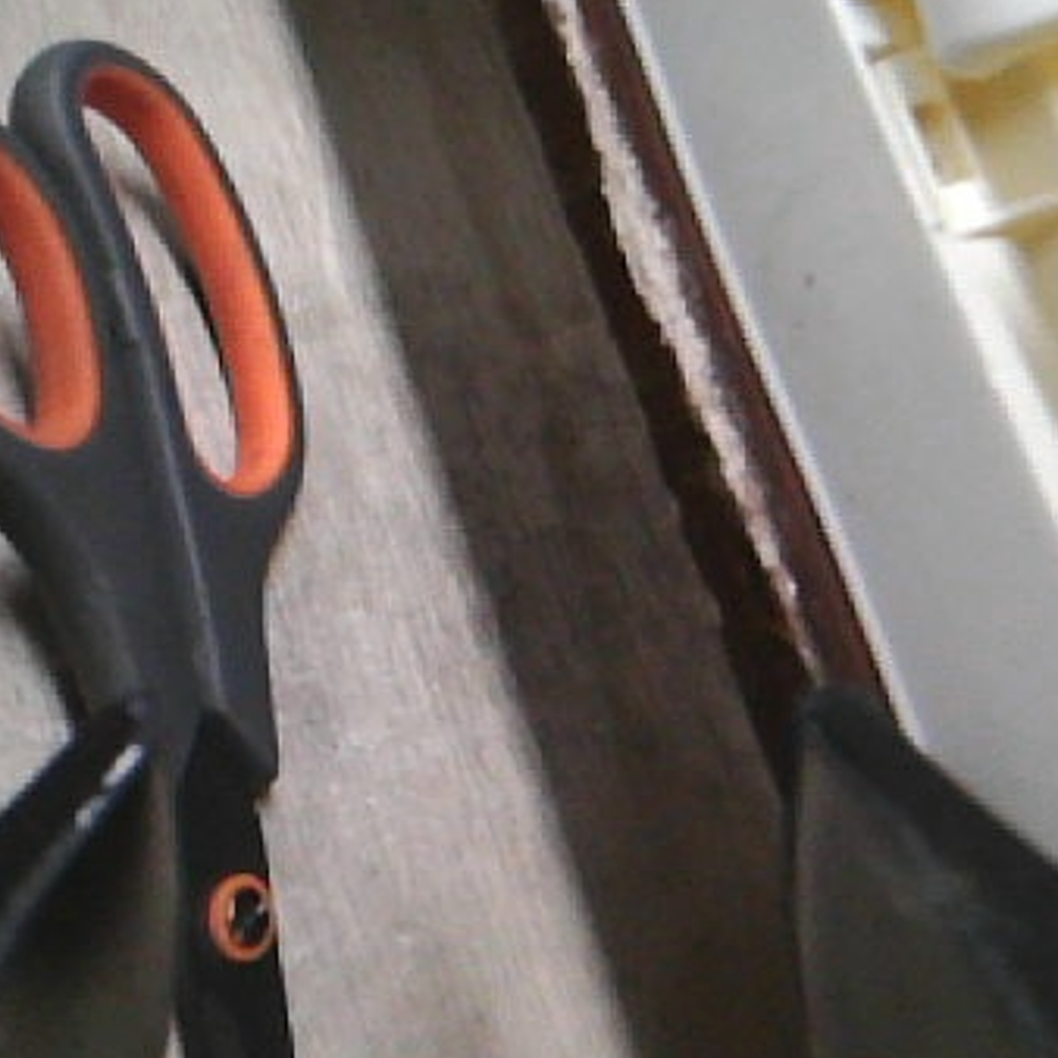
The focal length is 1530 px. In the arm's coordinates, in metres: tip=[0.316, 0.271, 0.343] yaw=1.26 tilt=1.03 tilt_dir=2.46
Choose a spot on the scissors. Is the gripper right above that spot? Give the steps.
Scissors: pixel (133, 389)
Spot straight below the gripper: (108, 1028)
Error right in the image ≈ -0.014 m
Error up in the image ≈ 0.071 m
Image right, in the arm's axes = (cos(yaw), sin(yaw)) = (cos(1.26), sin(1.26)) = (0.306, 0.952)
Image up, in the arm's axes = (-sin(yaw), cos(yaw)) = (-0.952, 0.306)
Move = error right × image right + error up × image up = -0.014 × (0.306, 0.952) + 0.071 × (-0.952, 0.306) = (-0.072, 0.008) m
New position = tip + move = (0.316, 0.271) + (-0.072, 0.008) = (0.244, 0.279) m
Distance to move = √((-0.072)² + 0.008²) = 0.072 m
Lined up (within 0.02 m)? 0.072 ≥ 0.02, so no
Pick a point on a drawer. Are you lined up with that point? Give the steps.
Drawer: pixel (433, 705)
Spot straight below the gripper: (108, 1028)
Error right in the image ≈ 0.042 m
Error up in the image ≈ 0.045 m
Image right, in the arm's axes = (cos(yaw), sin(yaw)) = (cos(1.26), sin(1.26)) = (0.306, 0.952)
Image up, in the arm's axes = (-sin(yaw), cos(yaw)) = (-0.952, 0.306)
Move = error right × image right + error up × image up = 0.042 × (0.306, 0.952) + 0.045 × (-0.952, 0.306) = (-0.030, 0.054) m
New position = tip + move = (0.316, 0.271) + (-0.030, 0.054) = (0.286, 0.325) m
Distance to move = √((-0.030)² + 0.054²) = 0.062 m
Lined up (within 0.02 m)? 0.062 ≥ 0.02, so no
